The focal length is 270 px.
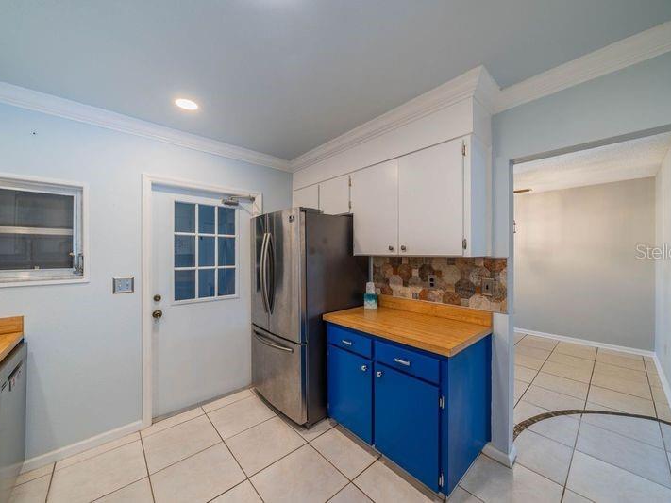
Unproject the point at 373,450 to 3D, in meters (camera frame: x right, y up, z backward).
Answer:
(0.28, -1.42, -1.90)

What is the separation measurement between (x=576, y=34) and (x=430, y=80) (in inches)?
27.4

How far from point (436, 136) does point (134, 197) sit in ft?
7.65

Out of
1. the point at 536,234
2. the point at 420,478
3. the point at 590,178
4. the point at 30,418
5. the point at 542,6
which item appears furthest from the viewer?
the point at 536,234

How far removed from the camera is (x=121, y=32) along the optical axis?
133cm

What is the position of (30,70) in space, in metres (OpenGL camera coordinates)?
(-1.73, 1.04, -1.62)

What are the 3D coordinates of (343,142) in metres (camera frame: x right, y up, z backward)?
(0.09, 0.97, -2.40)

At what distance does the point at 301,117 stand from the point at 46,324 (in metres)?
2.27

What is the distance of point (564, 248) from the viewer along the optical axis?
159 inches

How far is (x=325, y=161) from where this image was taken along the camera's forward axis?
106 inches

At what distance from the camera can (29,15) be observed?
1.25m

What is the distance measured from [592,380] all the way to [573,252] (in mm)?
2018

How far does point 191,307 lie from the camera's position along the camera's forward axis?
2.53m

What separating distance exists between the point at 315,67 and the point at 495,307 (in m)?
1.91

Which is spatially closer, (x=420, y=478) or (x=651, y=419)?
(x=420, y=478)

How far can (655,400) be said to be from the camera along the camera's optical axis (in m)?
2.39

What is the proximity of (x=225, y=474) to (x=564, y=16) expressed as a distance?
121 inches

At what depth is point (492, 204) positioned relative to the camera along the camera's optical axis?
5.88 ft

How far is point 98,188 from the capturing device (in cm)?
206

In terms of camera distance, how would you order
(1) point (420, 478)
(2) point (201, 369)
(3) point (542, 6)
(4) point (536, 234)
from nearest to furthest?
(3) point (542, 6), (1) point (420, 478), (2) point (201, 369), (4) point (536, 234)

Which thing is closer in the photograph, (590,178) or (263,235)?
(263,235)

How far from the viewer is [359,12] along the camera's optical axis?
1.18 meters
